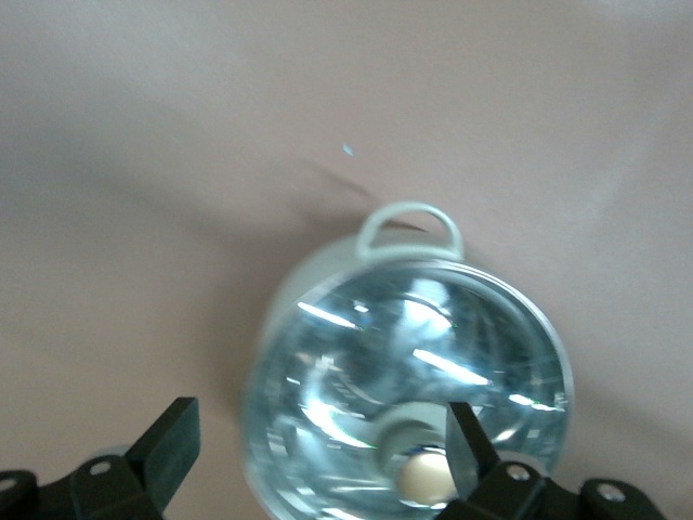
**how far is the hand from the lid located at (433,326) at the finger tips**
around 24.1 cm

